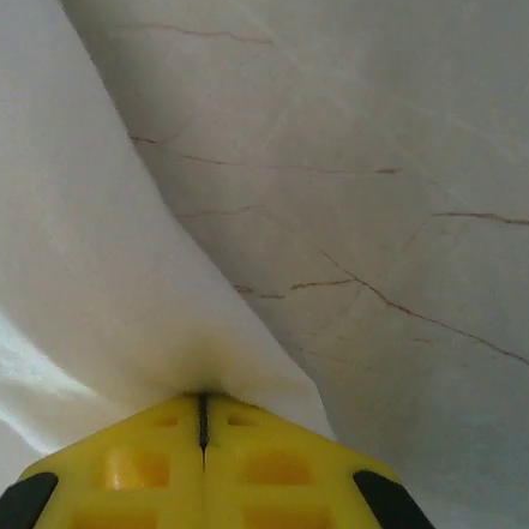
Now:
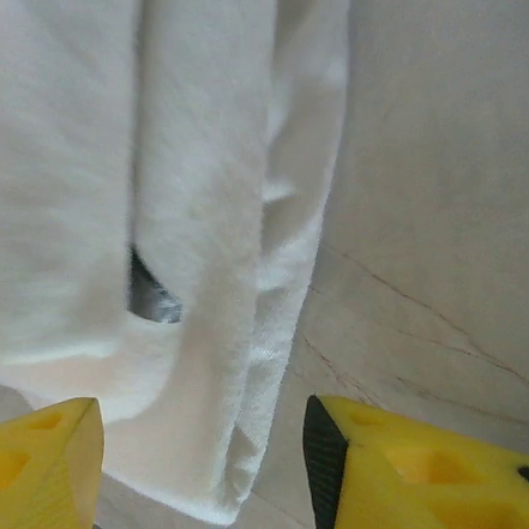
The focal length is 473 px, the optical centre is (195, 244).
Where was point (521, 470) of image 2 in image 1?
on the gripper
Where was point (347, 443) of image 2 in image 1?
on the gripper
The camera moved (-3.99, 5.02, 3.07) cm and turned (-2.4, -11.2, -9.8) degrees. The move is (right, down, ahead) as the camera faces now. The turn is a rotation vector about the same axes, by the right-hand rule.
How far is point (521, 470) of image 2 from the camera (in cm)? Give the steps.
In image 1: it moves with the camera, so can't triangulate
Estimated depth ≈ 6.3 cm
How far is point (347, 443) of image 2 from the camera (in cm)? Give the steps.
In image 1: it moves with the camera, so can't triangulate
Estimated depth ≈ 7.1 cm
